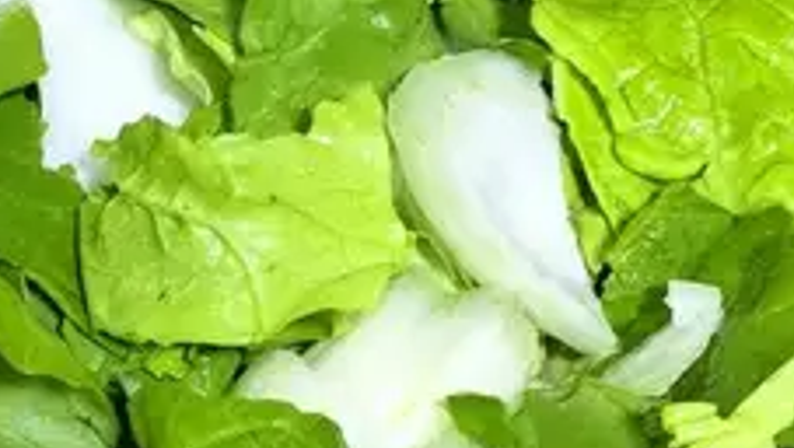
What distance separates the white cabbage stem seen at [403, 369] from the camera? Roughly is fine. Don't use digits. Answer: fifty-three centimetres
